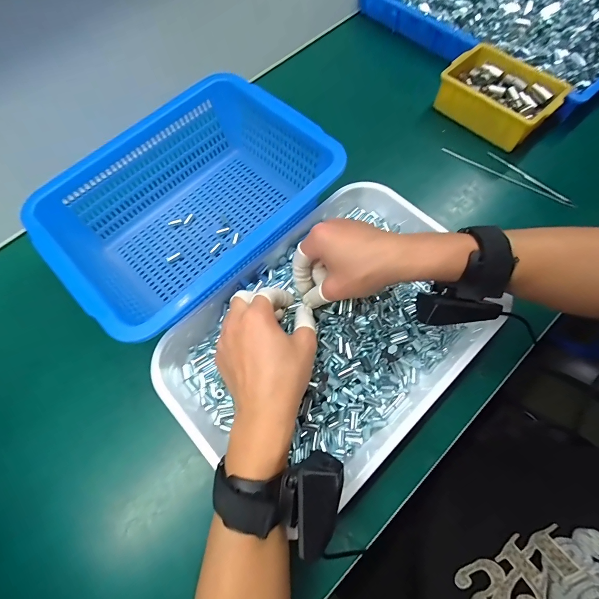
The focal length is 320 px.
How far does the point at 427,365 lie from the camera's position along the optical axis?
1.132ft

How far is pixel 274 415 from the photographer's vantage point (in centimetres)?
24.3

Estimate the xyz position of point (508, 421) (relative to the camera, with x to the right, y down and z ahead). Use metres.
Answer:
(0.290, 0.169, 0.444)

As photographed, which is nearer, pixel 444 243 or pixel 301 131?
pixel 444 243

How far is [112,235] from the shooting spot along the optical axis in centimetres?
43.2

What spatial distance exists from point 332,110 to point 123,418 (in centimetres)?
64.0

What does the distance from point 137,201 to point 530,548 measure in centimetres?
56.3

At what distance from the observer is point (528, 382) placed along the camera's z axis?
1.763 feet

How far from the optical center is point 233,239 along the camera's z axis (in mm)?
424

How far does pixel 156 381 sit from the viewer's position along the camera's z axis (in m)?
0.32

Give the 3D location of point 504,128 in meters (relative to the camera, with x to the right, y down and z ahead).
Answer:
(0.277, -0.232, 0.432)

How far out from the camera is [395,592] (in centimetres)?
31.1

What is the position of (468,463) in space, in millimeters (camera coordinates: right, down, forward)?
(234, 228, 442)

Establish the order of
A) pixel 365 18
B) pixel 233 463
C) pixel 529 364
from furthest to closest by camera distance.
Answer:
1. pixel 365 18
2. pixel 529 364
3. pixel 233 463

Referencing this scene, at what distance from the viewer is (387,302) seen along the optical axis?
13.83 inches

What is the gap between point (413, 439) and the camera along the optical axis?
13.11 inches

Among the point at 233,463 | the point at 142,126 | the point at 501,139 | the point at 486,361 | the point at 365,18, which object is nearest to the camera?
the point at 233,463

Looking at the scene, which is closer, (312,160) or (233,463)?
(233,463)

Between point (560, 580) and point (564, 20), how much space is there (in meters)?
0.71

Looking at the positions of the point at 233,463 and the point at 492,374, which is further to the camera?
the point at 492,374

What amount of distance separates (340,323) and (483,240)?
0.492ft

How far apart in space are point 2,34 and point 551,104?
0.84 m

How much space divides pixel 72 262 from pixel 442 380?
402 millimetres
